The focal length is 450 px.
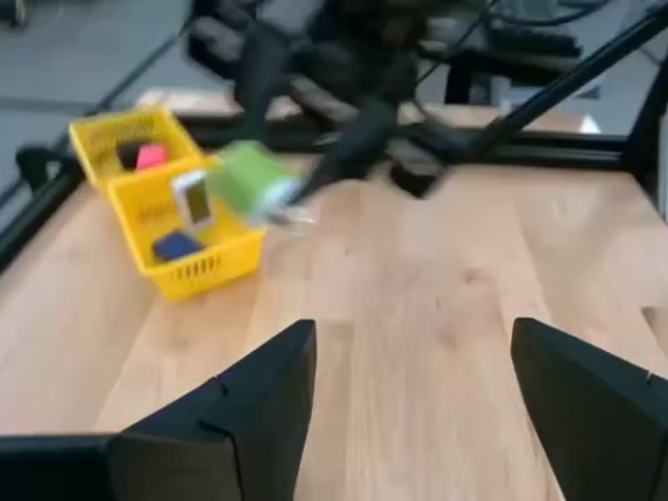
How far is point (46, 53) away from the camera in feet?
10.902

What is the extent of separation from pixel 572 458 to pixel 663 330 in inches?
16.45

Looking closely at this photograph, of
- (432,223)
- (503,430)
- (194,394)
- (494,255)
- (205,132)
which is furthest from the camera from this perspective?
(205,132)

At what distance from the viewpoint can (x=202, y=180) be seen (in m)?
0.478

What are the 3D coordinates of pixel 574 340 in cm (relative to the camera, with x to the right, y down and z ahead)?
(4.8, 1.8, 8.7)

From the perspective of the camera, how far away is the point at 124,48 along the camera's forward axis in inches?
134.58

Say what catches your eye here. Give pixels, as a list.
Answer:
- tray (132, 224)

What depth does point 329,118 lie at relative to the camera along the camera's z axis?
0.284 meters

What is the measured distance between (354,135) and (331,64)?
0.165 feet

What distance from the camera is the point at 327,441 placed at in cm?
33.2

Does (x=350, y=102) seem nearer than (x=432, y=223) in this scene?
Yes

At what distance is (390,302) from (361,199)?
167 millimetres

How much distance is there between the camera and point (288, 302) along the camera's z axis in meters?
0.431

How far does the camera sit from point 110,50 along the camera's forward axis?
11.029ft

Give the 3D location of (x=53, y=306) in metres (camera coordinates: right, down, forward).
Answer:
(-0.256, 0.052, 0.433)

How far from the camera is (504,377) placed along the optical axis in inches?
14.41

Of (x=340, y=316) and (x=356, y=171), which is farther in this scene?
(x=340, y=316)

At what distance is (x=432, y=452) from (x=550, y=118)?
0.584m
